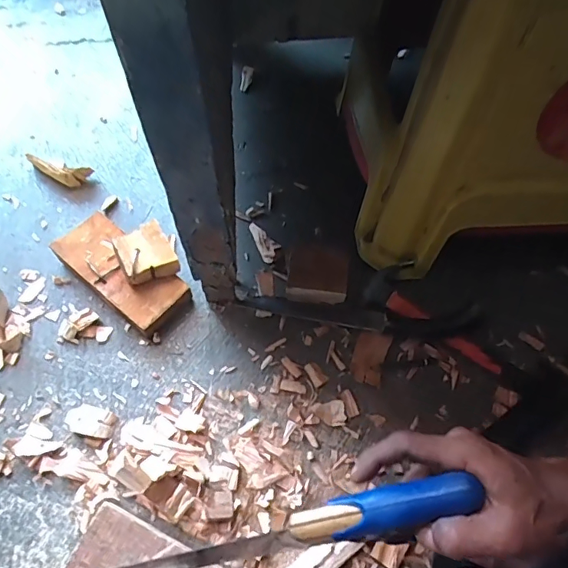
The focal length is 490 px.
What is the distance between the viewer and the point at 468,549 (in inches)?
11.98

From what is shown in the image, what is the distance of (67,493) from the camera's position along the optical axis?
1.695ft

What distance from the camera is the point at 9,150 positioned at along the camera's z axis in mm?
729

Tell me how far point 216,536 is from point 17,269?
420mm

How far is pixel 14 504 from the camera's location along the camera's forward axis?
51.3 centimetres

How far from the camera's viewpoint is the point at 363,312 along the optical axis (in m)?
0.597

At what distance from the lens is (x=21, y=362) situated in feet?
1.908

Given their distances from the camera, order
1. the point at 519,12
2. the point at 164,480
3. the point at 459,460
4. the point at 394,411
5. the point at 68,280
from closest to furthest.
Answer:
the point at 459,460
the point at 519,12
the point at 164,480
the point at 394,411
the point at 68,280

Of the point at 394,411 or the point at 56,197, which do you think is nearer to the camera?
the point at 394,411

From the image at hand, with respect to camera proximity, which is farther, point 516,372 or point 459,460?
point 516,372

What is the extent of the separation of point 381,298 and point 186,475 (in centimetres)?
30.0

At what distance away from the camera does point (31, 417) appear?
1.810 ft

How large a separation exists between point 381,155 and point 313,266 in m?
0.153

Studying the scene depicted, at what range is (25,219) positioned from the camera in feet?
2.214

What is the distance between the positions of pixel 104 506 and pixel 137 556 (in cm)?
5.8

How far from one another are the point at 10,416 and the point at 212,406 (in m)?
0.227

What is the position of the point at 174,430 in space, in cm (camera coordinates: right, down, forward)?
(-12.2, 16.4, 54.5)

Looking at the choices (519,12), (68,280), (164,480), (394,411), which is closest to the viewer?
(519,12)

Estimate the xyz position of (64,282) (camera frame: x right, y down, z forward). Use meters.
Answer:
(-0.283, -0.001, 0.629)

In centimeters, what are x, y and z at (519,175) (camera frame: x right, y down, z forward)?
(23.8, -11.0, 49.3)

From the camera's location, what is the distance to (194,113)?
367 millimetres

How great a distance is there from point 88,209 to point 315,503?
0.483 m
